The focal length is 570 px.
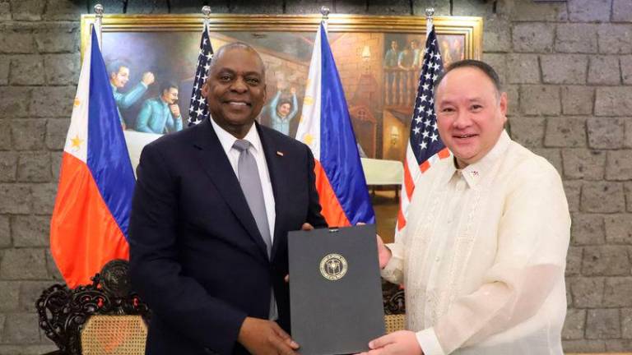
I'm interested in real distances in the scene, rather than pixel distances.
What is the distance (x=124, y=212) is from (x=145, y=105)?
2.80ft

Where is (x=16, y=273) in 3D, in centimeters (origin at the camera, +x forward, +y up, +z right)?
(428, -72, -225)

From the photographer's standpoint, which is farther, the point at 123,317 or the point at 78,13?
the point at 78,13

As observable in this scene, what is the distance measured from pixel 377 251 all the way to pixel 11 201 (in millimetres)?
3418

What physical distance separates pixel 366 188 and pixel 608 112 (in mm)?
2058

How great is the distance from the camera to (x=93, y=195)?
3.77 meters

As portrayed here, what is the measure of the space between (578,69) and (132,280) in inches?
151

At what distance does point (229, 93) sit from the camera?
1.99 m

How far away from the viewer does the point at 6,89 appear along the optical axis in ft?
14.0

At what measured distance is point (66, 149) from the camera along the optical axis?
3816mm

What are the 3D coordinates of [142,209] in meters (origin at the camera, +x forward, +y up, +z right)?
(1.88, -0.10, -0.57)

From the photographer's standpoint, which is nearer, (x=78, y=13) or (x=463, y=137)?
(x=463, y=137)

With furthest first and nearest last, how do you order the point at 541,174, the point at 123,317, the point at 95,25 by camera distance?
1. the point at 95,25
2. the point at 123,317
3. the point at 541,174

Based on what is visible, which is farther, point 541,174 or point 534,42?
point 534,42

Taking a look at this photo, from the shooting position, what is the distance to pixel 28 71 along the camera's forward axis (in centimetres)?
428

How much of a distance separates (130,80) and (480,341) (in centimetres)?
329

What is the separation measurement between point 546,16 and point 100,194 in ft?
11.6

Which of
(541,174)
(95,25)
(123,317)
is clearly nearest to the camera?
(541,174)

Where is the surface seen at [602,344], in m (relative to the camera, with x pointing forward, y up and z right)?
(4.46, -1.31, 2.24)

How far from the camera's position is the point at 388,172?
429cm

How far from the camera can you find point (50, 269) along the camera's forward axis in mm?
4270

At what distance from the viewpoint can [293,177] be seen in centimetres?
210

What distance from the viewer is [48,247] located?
427cm
